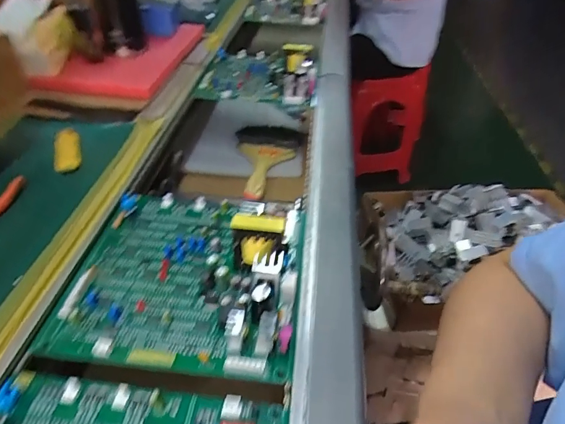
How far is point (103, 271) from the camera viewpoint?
342 millimetres

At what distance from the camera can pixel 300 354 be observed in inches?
11.49

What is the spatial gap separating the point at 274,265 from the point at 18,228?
29.7 cm

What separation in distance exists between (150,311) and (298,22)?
0.858 meters

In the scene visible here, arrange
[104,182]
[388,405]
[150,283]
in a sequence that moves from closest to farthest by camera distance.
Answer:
[150,283], [104,182], [388,405]

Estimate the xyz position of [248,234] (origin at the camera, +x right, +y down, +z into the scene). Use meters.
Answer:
(-0.027, 0.018, 0.323)

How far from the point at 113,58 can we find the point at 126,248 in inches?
16.11

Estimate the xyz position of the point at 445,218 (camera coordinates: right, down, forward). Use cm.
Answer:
(27.2, 1.1, 67.6)

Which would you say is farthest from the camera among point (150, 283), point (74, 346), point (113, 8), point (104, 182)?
point (113, 8)

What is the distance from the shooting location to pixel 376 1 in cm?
145.2

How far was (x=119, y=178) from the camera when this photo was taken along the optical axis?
1.411 feet

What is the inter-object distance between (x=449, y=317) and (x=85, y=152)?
41.6cm

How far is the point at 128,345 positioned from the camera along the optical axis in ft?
0.963

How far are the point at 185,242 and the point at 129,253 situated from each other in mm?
50

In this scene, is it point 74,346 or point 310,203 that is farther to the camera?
point 310,203

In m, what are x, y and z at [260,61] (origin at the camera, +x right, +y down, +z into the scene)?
(-0.040, -0.272, 0.733)

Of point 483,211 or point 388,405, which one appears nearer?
point 483,211

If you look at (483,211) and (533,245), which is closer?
(533,245)

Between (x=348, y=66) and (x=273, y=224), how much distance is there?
138.9 cm

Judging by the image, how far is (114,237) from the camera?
1.223 ft

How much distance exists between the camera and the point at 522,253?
301 mm

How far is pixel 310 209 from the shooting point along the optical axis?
0.414 m

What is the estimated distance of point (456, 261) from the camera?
2.005 feet
